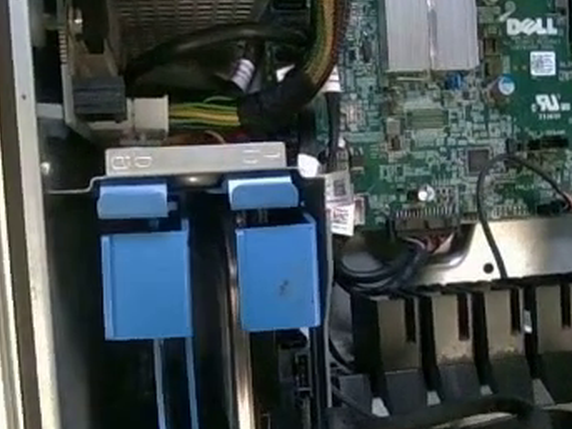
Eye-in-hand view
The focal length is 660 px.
Operator: Next, the distance between the surface at (12, 404) and the disk at (277, 269). Report lengths in mm. A rough figure will do. Say it as you would aloud.
Robot: two hundred eleven millimetres
Operator: How far from the camera would you say the surface at (471, 107) is (mm)? A rough figure will do. Say it as you would aloud.
Robot: three hundred twenty millimetres
Operator: Tell me the distance from the viewpoint to the disk at (277, 269). Report lengths in mm. A rough figure will do. Say it as you would aloud.
Robot: one hundred sixty-six millimetres
Operator: How far is the surface at (12, 404) from where the picture was taken (mm)? A rough figure will do. Say it as you would aloud.
Robot: three hundred twelve millimetres
Operator: how far away is the surface at (524, 69) from the camera in this shot
Report lengths in mm. A rough figure will do. Say it as you would aloud.
Robot: three hundred twenty-five millimetres
Operator: What's the camera's distance to the surface at (49, 264) (mm)? A rough figure will do. Say it as you would aloud.
Robot: one hundred forty-six millimetres
